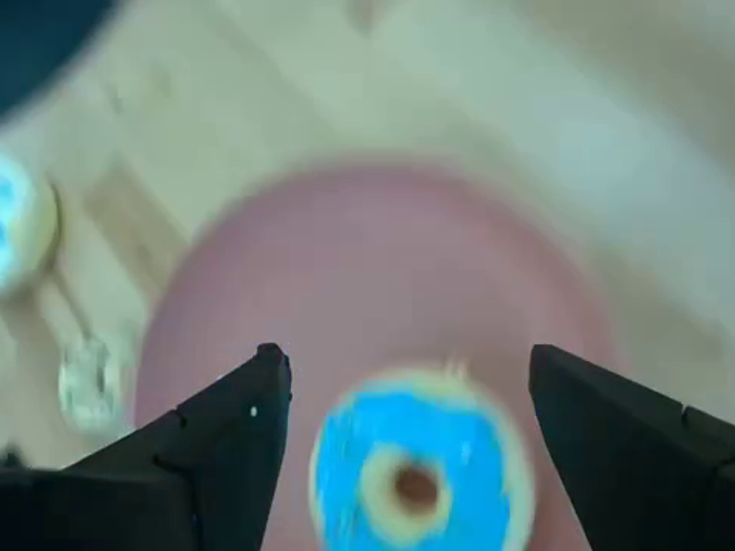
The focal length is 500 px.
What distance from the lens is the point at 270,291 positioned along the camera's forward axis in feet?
0.763

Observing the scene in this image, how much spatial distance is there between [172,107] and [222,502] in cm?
25.2

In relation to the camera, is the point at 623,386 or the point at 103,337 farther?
the point at 103,337

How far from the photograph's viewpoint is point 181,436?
6.6 cm

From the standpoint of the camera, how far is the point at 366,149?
0.227 metres

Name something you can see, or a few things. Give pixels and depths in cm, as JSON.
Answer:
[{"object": "blue-iced donut", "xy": [417, 478], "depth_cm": 15.9}]

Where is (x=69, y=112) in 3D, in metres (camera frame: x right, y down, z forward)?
(-0.181, -0.099, 0.299)

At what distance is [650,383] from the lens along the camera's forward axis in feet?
0.577

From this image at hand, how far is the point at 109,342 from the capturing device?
0.264 m

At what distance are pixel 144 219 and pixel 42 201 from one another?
0.216ft

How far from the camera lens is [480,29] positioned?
0.216 meters

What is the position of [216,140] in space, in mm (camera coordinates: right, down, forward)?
(-78, -70, 257)

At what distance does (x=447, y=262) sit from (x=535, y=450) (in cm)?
7.8

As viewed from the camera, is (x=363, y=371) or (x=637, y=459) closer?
(x=637, y=459)

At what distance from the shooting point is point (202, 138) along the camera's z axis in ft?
0.855

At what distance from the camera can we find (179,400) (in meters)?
0.244

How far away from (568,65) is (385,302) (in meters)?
0.122

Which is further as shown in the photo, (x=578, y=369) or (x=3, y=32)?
(x=3, y=32)
